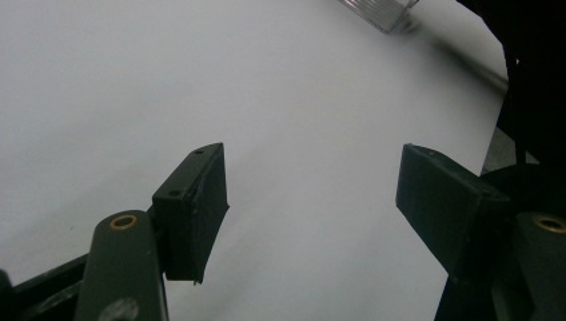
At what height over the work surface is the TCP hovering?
0.078 metres

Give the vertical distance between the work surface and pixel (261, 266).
0.000 metres

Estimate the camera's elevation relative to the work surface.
0.166 metres

